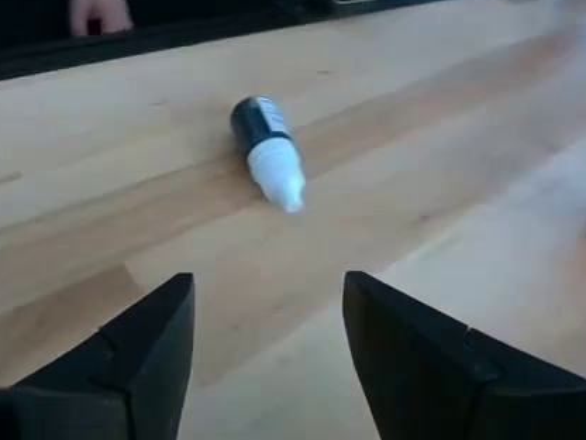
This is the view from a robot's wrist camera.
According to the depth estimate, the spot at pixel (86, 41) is 194mm from the camera.
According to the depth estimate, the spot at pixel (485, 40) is 339mm from the camera.
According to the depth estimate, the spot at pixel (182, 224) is 146mm from the camera.
